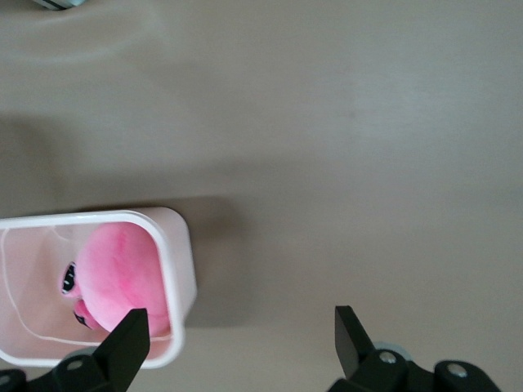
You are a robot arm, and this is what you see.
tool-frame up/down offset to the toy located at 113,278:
Down by 0.084 m.
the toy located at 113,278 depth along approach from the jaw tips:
0.269 m.
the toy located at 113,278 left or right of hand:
Left.
